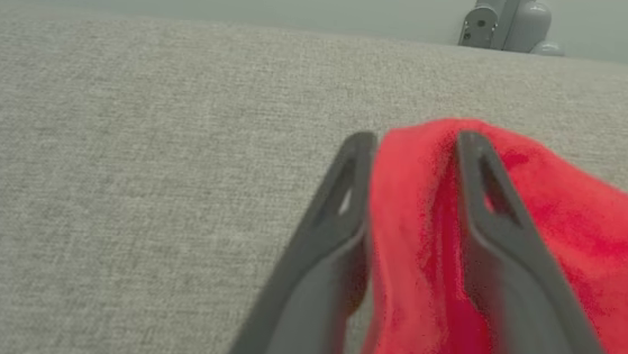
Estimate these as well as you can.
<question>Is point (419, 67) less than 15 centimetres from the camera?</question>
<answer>no</answer>
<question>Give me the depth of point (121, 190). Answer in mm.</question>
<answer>172 millimetres</answer>
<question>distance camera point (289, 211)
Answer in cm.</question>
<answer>16.9 centimetres</answer>
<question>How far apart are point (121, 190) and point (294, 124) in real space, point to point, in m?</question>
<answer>0.059 metres</answer>
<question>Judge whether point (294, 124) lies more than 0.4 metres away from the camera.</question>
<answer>no</answer>
